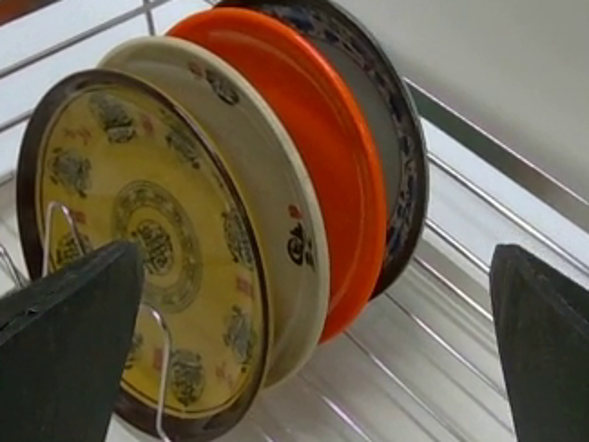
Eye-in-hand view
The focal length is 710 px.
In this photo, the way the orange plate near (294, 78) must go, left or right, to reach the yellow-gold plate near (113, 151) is left.
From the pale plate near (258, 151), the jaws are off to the right as seen in the photo.
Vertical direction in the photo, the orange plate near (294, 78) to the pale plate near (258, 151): down.
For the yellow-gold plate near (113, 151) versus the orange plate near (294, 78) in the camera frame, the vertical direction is down.
